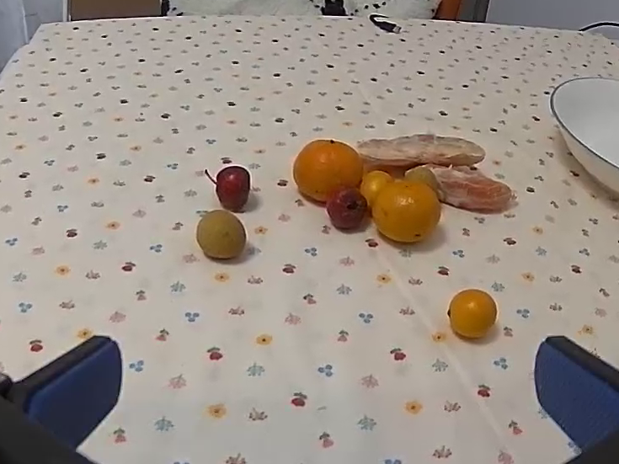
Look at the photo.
(1) Who's closer to the camera, the flower-print cloth located at [303, 373] or the small orange located at [406, 210]?
Solution: the flower-print cloth
(2) Tell me how wide the small orange located at [406, 210] is. No need to be exact.
Solution: 4 cm
(3) In this picture, how far from the camera is the red fruit located at [345, 205]? No need to be exact.
Solution: 38 cm
(4) Find the distance between the flower-print cloth located at [303, 373] and the small orange located at [406, 210]. No need to be exact.
Solution: 12 cm
